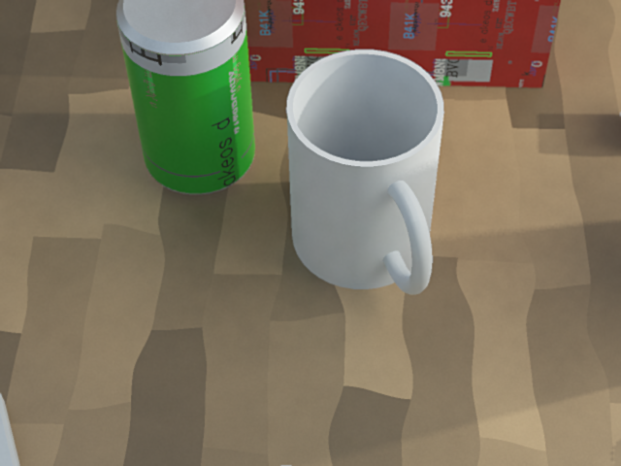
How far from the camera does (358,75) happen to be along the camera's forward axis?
2.057 ft

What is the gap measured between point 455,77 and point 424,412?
0.748 feet

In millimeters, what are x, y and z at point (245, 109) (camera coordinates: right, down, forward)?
(-36, -69, 663)

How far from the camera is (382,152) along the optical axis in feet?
2.212

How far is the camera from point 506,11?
691 millimetres

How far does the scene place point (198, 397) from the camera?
0.617 meters

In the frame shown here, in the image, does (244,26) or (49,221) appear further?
(49,221)

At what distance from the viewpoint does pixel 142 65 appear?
24.18 inches

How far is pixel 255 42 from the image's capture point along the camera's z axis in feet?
2.362

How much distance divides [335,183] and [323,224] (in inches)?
1.53

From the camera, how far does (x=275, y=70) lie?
73.9 centimetres

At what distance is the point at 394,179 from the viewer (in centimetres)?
58.2

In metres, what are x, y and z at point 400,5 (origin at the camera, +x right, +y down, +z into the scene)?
(0.052, -0.131, 0.691)

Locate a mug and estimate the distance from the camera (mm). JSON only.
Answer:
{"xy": [364, 196], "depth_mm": 589}

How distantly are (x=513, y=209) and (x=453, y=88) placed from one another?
0.322 feet

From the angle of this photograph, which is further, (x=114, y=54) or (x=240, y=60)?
(x=114, y=54)

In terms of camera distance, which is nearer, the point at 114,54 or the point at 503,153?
the point at 503,153

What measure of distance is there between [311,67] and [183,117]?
0.077m
